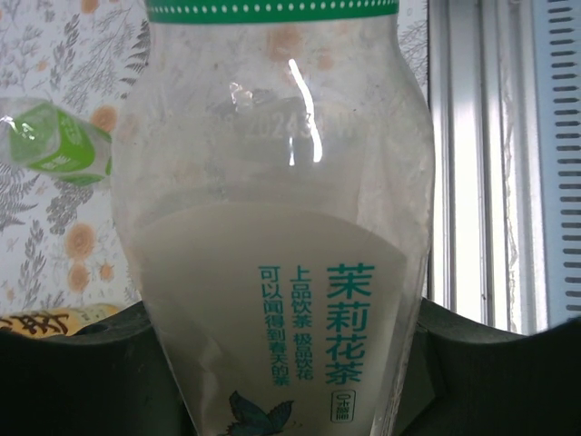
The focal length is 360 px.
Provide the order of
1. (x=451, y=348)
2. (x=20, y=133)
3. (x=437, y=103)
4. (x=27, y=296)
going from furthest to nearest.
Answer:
1. (x=27, y=296)
2. (x=437, y=103)
3. (x=20, y=133)
4. (x=451, y=348)

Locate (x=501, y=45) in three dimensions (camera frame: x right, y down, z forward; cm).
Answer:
(20.2, -16.2, 33.1)

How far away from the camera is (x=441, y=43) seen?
345 mm

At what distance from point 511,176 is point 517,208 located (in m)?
0.029

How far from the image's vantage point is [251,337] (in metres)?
0.063

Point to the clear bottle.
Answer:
(277, 272)

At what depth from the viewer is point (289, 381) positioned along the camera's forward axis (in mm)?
67

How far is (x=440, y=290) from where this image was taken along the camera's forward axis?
31.0 centimetres

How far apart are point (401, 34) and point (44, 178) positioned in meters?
0.448

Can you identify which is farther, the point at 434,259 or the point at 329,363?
the point at 434,259

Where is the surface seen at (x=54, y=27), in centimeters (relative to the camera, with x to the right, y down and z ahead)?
(-31.6, -25.9, 47.8)

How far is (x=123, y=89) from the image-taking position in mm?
431

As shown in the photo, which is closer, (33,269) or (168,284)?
(168,284)

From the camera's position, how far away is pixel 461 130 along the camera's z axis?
0.327 metres

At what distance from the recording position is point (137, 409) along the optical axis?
0.208 feet

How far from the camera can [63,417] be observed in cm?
4.6

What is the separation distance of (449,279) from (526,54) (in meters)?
0.219

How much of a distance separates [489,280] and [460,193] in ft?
0.261
